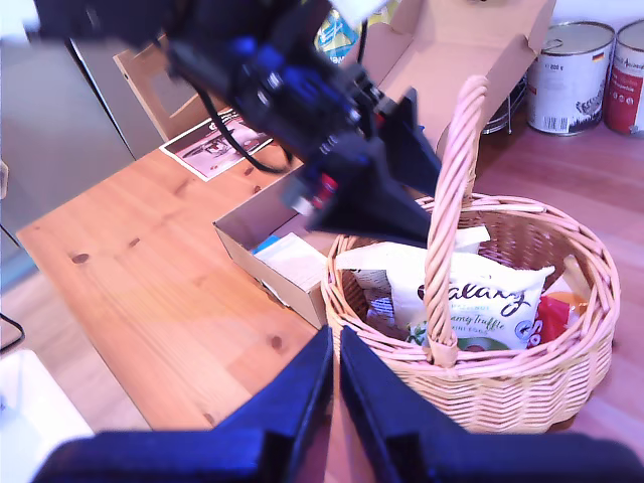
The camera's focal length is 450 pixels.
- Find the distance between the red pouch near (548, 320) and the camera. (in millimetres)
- 347 millimetres, roughly.
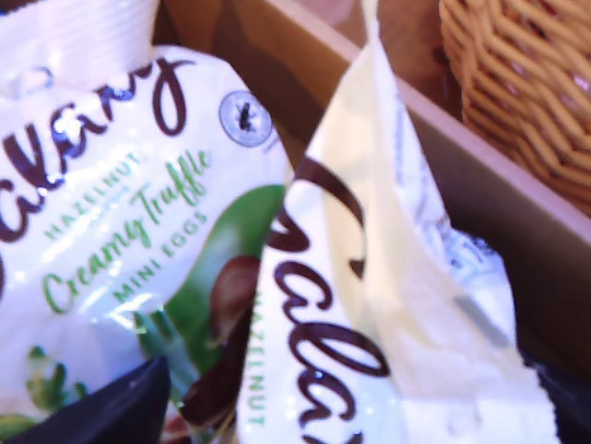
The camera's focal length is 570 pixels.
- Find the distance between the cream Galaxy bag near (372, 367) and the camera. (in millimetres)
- 108 millimetres, roughly.
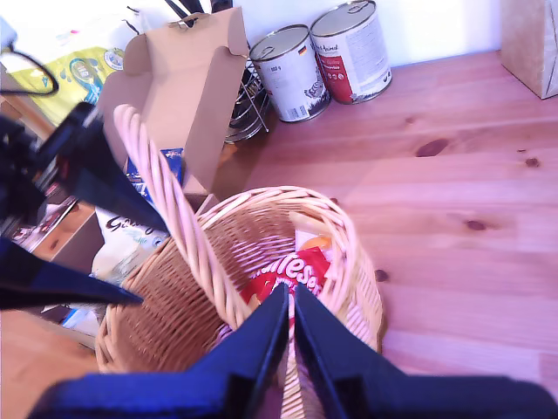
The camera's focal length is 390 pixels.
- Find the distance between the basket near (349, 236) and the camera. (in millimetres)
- 282 millimetres, roughly.
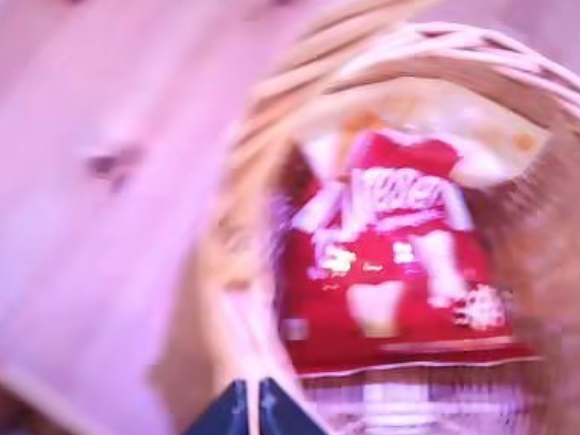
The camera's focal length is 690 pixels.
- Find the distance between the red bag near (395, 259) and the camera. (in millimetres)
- 316 millimetres, roughly.
